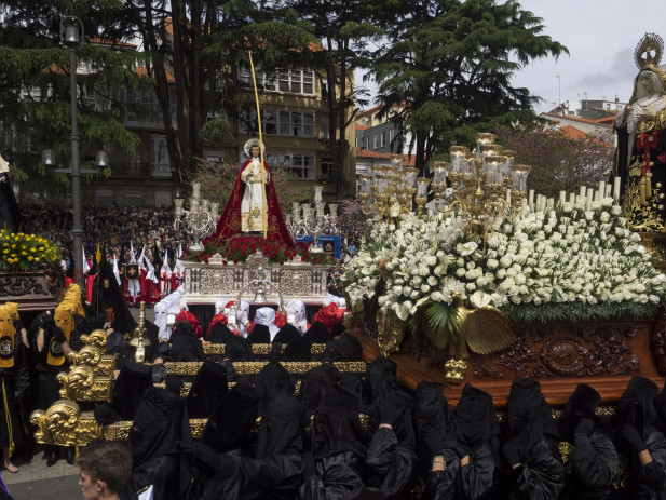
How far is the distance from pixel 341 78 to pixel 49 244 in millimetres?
30199

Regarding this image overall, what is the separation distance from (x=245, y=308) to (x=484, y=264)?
26.9ft

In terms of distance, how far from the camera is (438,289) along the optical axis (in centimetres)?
470

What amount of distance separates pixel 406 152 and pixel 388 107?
961 inches

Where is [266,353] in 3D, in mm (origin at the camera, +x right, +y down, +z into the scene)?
(-823, 1273, 7200)

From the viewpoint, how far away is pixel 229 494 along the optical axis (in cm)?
375

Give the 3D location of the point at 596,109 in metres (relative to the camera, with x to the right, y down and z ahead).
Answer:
(25.17, -13.42, 56.68)

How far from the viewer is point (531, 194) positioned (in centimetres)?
605

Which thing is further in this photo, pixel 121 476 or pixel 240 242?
pixel 240 242

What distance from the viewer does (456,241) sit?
190 inches

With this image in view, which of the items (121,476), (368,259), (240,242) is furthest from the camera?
(240,242)

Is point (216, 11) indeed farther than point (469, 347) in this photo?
Yes

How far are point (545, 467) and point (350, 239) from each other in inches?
920

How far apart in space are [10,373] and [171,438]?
11.8 feet

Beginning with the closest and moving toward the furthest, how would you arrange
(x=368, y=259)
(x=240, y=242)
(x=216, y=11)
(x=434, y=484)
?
(x=434, y=484) → (x=368, y=259) → (x=240, y=242) → (x=216, y=11)

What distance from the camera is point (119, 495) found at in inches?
129

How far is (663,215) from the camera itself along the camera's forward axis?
642cm

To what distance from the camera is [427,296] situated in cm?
469

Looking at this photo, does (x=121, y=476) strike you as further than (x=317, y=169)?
No

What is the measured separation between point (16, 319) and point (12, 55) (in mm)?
19717

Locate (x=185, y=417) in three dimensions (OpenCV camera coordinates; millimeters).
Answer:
(-1008, 1140, 3980)

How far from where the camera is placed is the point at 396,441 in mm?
4092

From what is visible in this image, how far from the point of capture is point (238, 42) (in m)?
28.7
